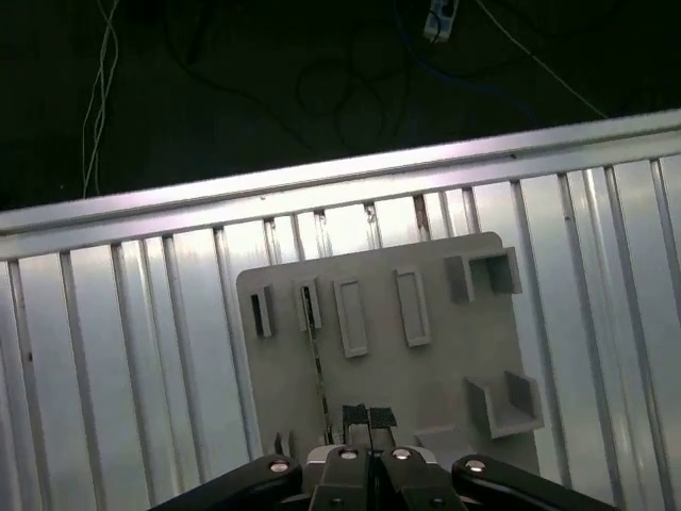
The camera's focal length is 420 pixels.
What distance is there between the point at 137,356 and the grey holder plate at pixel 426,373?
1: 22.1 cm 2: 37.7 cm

1: 22.1 cm

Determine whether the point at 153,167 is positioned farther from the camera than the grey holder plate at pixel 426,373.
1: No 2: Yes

2: Yes

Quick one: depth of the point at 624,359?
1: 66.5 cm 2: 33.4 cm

2: 33.4 cm

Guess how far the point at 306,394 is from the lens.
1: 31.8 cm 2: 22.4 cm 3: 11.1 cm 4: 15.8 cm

1: 31.8 cm

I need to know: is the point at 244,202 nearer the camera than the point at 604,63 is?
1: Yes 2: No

1: Yes

